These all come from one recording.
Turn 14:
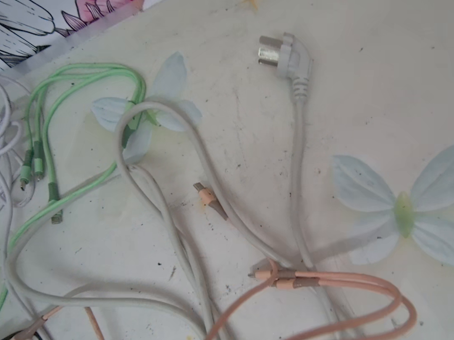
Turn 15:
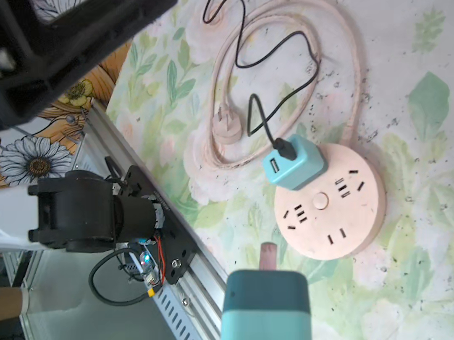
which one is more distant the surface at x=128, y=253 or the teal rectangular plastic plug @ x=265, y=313 surface at x=128, y=253
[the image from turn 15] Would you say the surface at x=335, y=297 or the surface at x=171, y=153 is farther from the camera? surface at x=171, y=153
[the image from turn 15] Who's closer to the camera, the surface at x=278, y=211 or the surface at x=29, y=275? surface at x=278, y=211
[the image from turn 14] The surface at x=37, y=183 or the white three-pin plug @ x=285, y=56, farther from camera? surface at x=37, y=183
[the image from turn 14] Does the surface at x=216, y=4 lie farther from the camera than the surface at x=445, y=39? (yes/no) Yes.
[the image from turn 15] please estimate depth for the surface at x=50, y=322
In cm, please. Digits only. 65.9
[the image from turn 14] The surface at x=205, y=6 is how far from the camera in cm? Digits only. 31.4
